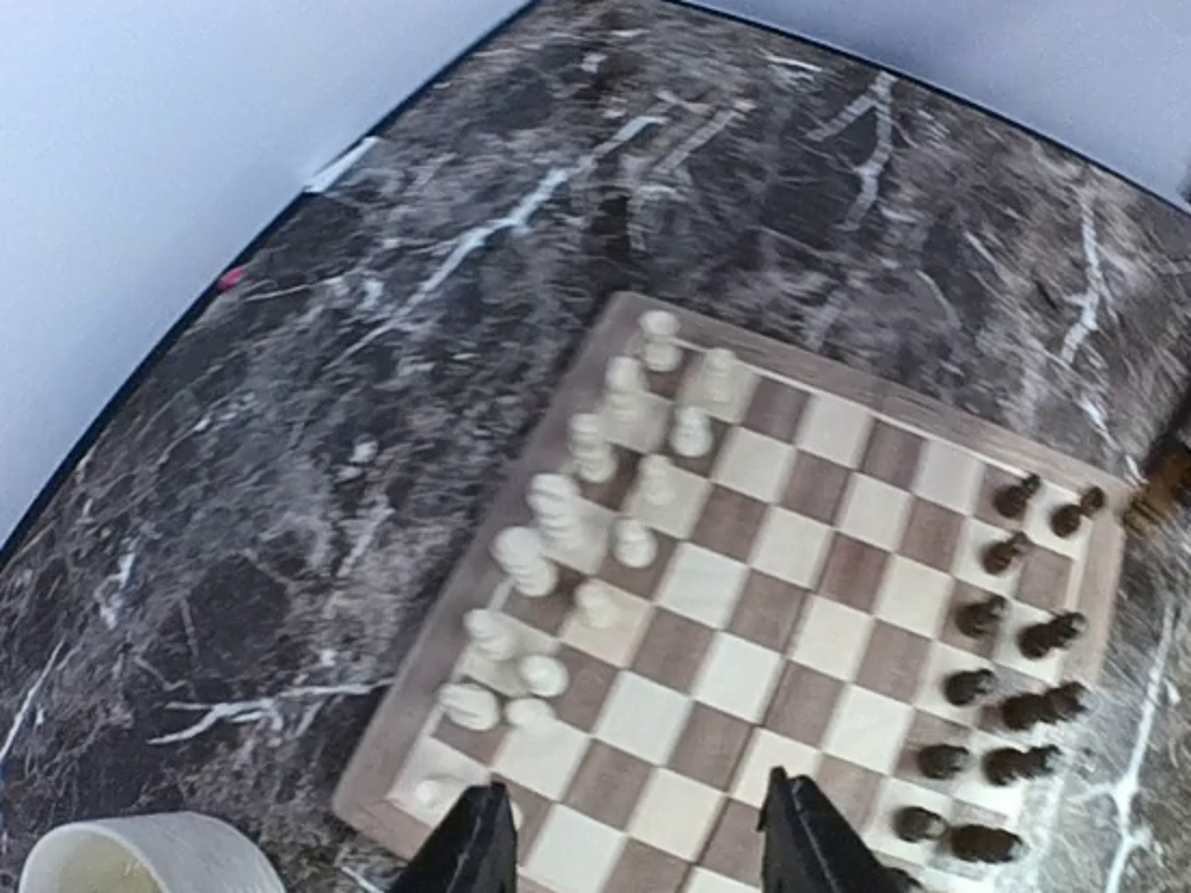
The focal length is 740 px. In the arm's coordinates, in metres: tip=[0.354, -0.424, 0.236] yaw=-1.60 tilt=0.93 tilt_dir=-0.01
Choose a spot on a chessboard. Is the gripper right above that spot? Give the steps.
Chessboard: at (777, 622)
Where the gripper would land: (650, 804)
Gap right in the image ≈ 0.054 m
Gap up in the image ≈ 0.074 m
Image right, in the arm's axes = (cos(yaw), sin(yaw)) = (cos(-1.60), sin(-1.60)) = (-0.029, -1.000)
Image up, in the arm's axes = (-sin(yaw), cos(yaw)) = (1.000, -0.029)
Move = gap right · image right + gap up · image up = 0.054 · (-0.029, -1.000) + 0.074 · (1.000, -0.029) = (0.072, -0.056) m
New position = tip + move = (0.354, -0.424) + (0.072, -0.056) = (0.426, -0.480) m
Length of the move = √(0.072² + (-0.056)²) = 0.091 m
Lined up (within 0.02 m)? 0.091 ≥ 0.02, so no
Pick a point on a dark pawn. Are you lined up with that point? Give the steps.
Dark pawn: at (1041, 639)
Where the gripper would land: (650, 804)
Gap right in the image ≈ 0.167 m
Gap up in the image ≈ 0.052 m
Image right, in the arm's axes = (cos(yaw), sin(yaw)) = (cos(-1.60), sin(-1.60)) = (-0.029, -1.000)
Image up, in the arm's axes = (-sin(yaw), cos(yaw)) = (1.000, -0.029)
Move = gap right · image right + gap up · image up = 0.167 · (-0.029, -1.000) + 0.052 · (1.000, -0.029) = (0.047, -0.169) m
New position = tip + move = (0.354, -0.424) + (0.047, -0.169) = (0.401, -0.593) m
Length of the move = √(0.047² + (-0.169)²) = 0.175 m
Lined up (within 0.02 m)? 0.175 ≥ 0.02, so no
